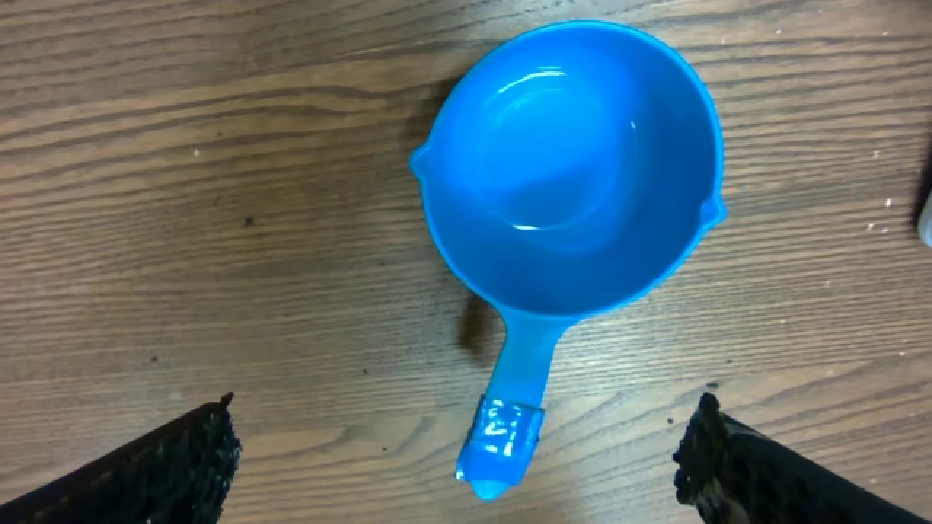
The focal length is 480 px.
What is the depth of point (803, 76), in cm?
16.9
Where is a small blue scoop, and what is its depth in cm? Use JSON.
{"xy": [568, 160], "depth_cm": 17.8}
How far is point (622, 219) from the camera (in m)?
0.174
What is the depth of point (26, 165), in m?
0.181
